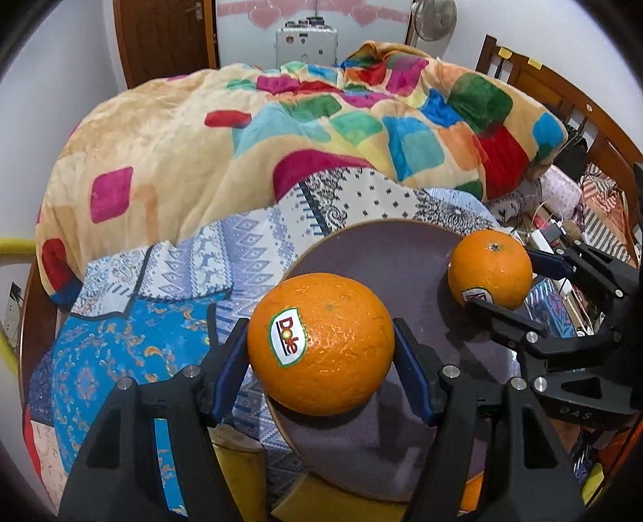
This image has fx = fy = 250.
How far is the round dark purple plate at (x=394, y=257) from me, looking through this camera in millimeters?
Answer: 176 mm.
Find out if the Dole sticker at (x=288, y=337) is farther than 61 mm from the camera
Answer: Yes.
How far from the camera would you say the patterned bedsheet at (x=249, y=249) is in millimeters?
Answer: 256 mm.
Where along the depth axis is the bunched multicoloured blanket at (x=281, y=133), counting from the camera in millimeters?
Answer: 283 mm.
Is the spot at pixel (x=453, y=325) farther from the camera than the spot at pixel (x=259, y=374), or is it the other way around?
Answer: The spot at pixel (x=453, y=325).
